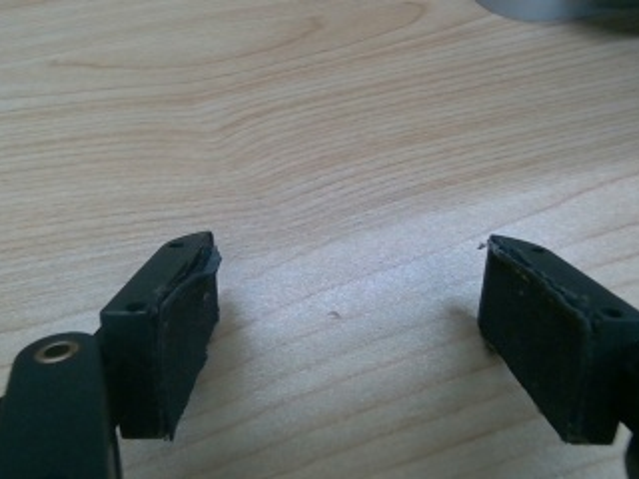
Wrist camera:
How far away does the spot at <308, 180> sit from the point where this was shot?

13 cm

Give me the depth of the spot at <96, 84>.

15 cm

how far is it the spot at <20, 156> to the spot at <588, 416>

16 cm

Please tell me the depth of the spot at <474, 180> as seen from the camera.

13 cm

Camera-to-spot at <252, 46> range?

16 cm

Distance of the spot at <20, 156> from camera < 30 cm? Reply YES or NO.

YES

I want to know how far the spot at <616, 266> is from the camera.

12 cm

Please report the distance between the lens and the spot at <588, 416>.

7 cm

